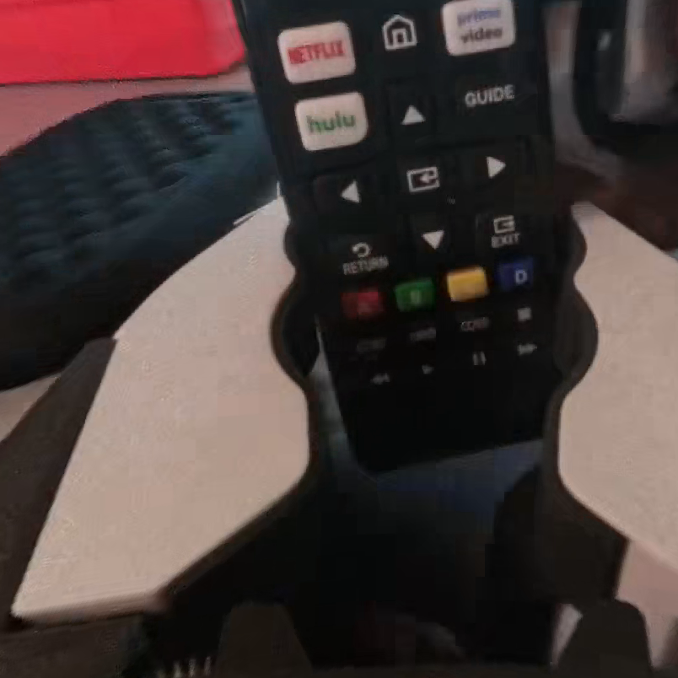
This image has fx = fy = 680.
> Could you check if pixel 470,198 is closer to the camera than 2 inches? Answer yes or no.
no
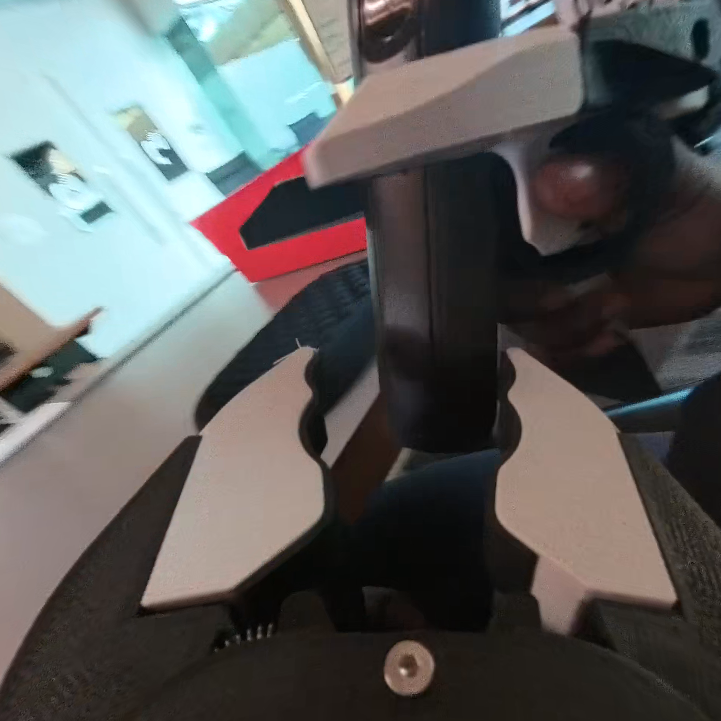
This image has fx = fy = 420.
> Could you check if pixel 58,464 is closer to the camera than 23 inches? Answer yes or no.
yes
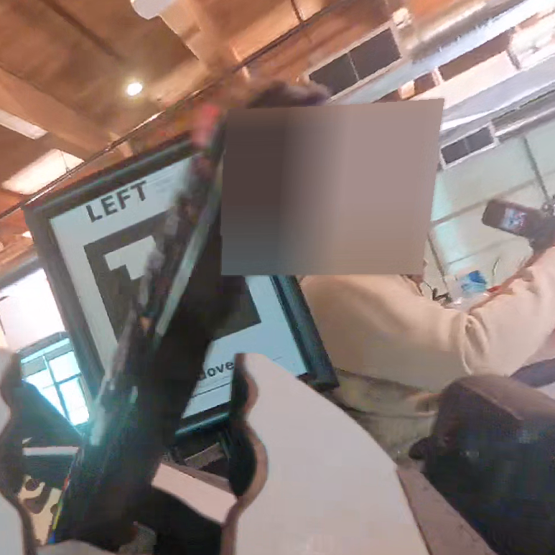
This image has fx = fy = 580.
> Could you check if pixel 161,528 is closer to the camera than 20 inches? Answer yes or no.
yes
